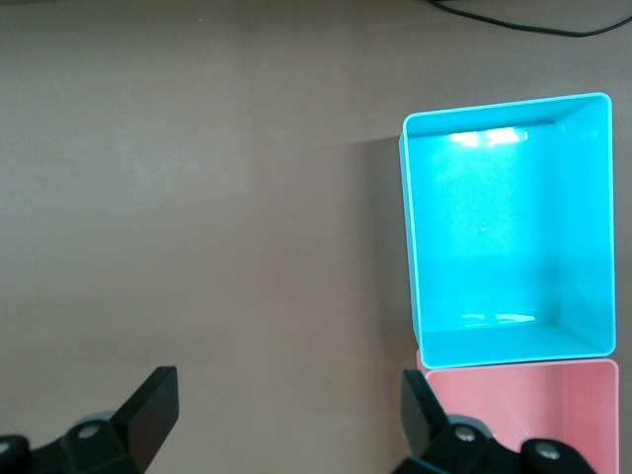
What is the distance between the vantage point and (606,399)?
0.494m

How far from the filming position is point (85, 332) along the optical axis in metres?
0.603

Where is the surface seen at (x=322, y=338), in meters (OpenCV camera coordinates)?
(0.006, 0.152, 0.584)

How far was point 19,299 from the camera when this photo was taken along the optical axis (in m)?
0.602

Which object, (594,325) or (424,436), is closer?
(424,436)

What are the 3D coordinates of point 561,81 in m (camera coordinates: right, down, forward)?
(0.333, -0.215, 0.518)

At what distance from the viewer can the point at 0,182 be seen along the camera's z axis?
58.1 centimetres

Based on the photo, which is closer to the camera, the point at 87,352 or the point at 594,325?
the point at 594,325

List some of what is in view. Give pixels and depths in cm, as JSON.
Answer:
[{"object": "pink bin", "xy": [513, 395], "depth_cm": 57.0}, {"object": "blue bin", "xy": [509, 232], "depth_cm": 55.0}]

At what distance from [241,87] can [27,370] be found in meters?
0.569

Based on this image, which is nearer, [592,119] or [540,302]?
[592,119]

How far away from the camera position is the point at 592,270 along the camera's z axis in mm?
484

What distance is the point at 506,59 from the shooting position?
0.519m

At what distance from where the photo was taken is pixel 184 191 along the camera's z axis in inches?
22.32

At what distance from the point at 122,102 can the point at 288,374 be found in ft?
1.570

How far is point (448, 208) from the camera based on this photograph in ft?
1.809

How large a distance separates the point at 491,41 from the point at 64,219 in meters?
0.674

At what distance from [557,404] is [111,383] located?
2.281 ft
